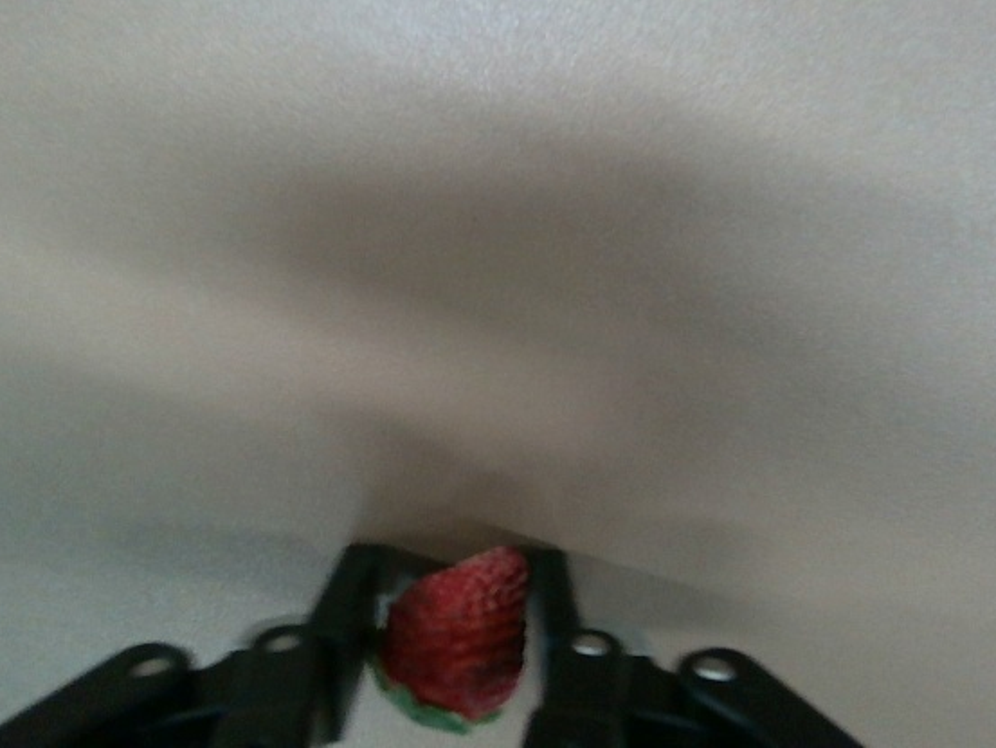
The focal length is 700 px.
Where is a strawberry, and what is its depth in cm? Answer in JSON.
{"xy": [451, 649], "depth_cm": 12.9}
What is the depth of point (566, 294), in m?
0.130
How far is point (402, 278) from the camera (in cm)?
13.0
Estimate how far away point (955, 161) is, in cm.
12.0
